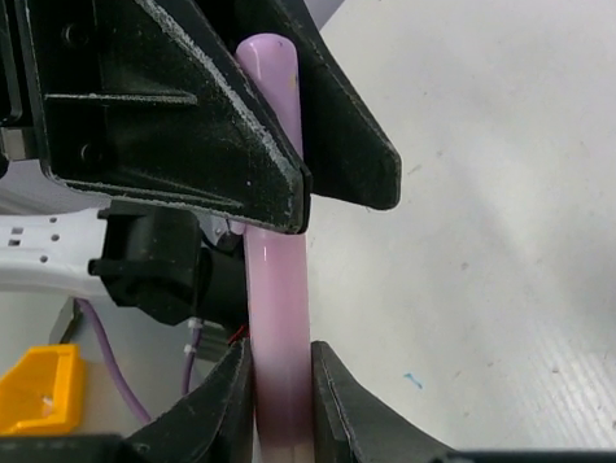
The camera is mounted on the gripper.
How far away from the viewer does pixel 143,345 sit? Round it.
It's about 63 cm away.

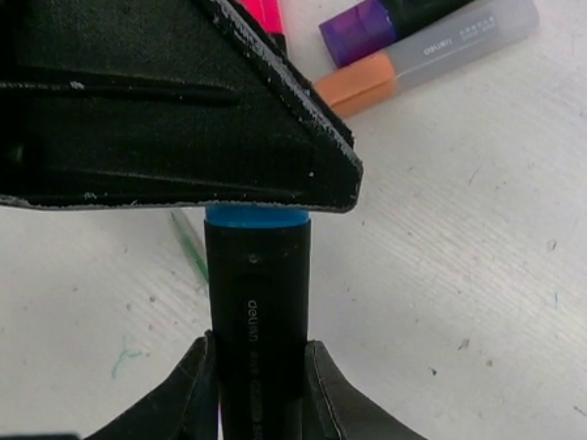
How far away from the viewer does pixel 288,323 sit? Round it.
It's about 13 cm away.

